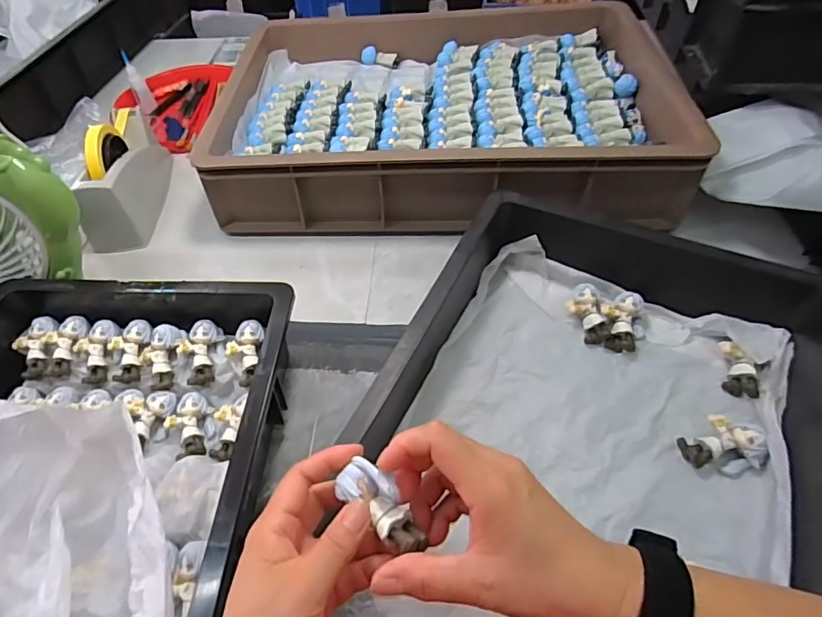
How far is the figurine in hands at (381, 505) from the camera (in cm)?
28.8
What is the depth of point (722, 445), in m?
0.389
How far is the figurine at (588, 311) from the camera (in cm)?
49.5
